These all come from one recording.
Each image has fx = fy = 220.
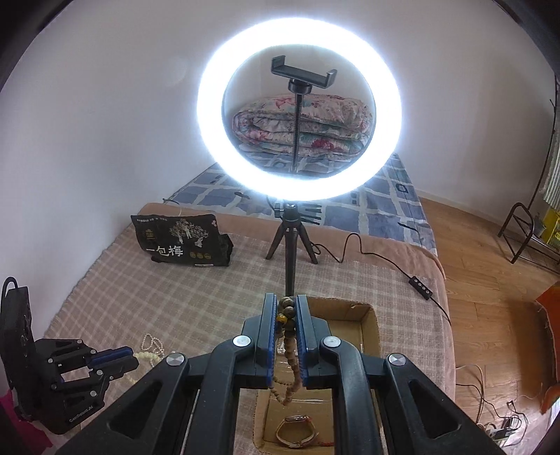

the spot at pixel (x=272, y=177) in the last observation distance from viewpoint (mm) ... 300
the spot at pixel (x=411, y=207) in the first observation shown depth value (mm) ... 736
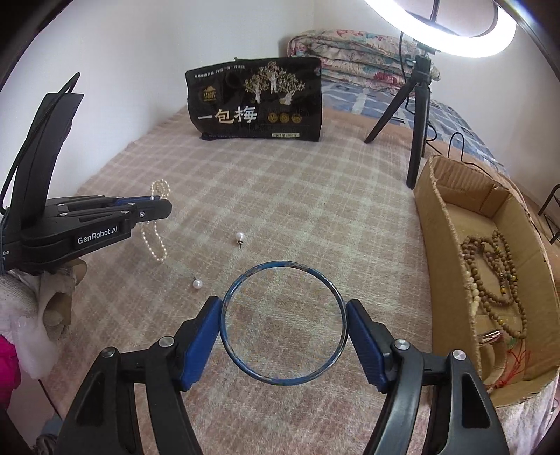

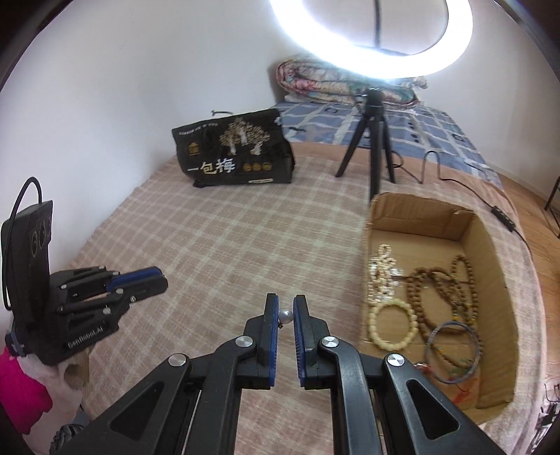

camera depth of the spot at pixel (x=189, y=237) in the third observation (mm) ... 334
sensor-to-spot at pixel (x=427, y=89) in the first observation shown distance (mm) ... 913
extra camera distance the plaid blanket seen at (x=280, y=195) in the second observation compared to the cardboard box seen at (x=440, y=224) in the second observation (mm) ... 97
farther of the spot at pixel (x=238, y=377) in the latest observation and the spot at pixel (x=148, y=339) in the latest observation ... spot at pixel (x=148, y=339) in the latest observation
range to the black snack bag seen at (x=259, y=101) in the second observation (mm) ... 296
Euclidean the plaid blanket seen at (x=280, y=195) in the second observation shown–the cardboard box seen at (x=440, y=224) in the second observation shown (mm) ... 172
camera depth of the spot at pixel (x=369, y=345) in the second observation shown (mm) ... 74
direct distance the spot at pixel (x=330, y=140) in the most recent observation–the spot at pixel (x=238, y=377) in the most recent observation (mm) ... 617
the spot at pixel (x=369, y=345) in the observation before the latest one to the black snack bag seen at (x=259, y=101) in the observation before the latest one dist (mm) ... 358
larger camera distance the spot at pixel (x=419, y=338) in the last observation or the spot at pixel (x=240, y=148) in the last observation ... spot at pixel (x=240, y=148) in the last observation
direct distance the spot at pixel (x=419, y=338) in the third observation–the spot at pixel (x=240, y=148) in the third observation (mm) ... 402
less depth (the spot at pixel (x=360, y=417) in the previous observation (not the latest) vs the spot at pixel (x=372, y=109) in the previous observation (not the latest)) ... spot at pixel (x=360, y=417) in the previous observation (not the latest)
